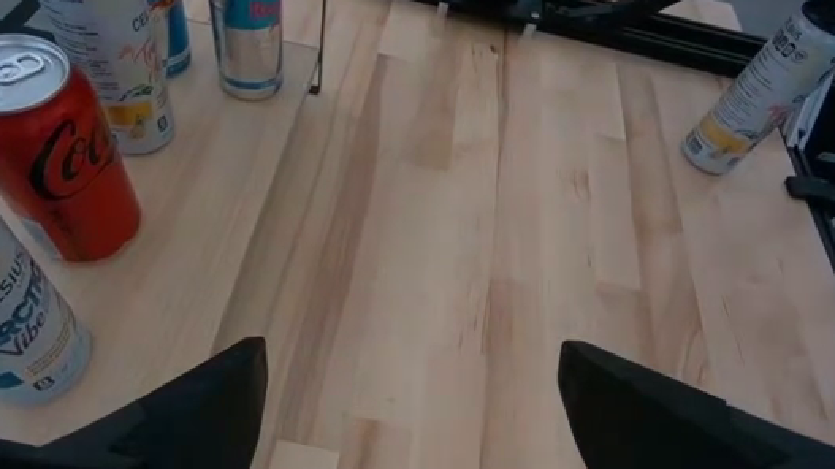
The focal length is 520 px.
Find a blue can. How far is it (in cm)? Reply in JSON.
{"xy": [235, 22], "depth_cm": 36.8}
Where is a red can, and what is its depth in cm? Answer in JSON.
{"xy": [22, 113], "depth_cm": 23.0}
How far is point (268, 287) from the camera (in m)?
0.388
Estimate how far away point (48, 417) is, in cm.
27.6
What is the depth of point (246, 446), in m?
0.089
